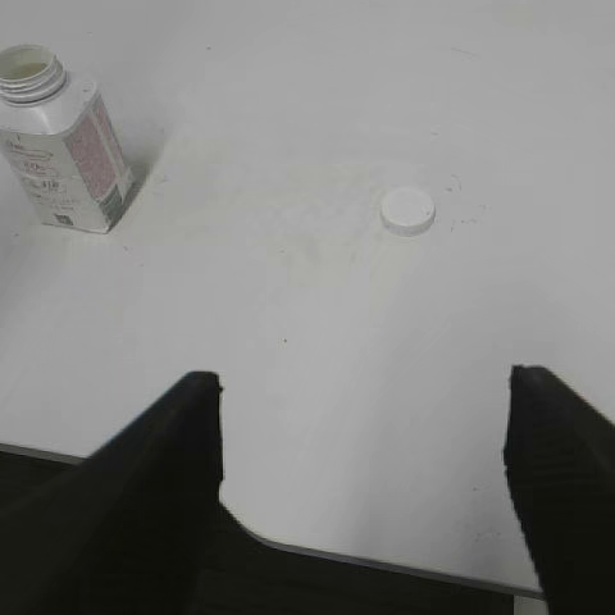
### Longest visible extent of the bottle near x=51, y=128? Give it in centimetres. Number only.
12.5

